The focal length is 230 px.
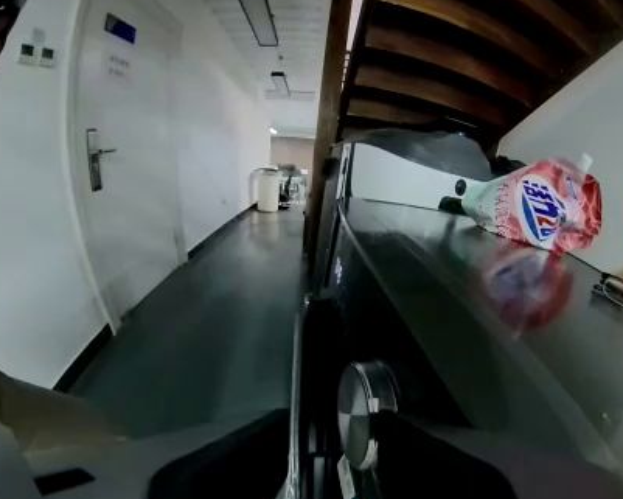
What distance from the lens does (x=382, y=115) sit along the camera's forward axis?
163.8 cm

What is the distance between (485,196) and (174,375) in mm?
1365

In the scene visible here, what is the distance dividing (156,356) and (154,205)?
3.845 ft

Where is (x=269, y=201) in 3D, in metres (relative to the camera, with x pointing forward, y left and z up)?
(4.818, 0.848, 0.986)

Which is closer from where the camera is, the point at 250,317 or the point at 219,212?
the point at 250,317

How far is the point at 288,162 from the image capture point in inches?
231.02

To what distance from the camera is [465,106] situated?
139.0 centimetres

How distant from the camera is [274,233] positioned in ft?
10.87

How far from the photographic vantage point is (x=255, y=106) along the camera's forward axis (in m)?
4.38

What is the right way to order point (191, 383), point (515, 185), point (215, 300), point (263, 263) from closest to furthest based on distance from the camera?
point (515, 185) → point (191, 383) → point (215, 300) → point (263, 263)

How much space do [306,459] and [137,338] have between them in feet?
4.70

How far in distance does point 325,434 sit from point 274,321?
1.29 metres

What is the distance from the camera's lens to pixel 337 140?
1.87 m

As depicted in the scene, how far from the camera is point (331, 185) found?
1.10 meters

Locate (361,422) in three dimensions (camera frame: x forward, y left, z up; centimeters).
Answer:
(9.6, -2.5, -8.6)

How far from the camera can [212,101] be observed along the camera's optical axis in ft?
8.25

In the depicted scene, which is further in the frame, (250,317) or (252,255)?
(252,255)

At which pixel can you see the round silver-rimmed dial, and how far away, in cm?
(359, 409), 10.0 cm
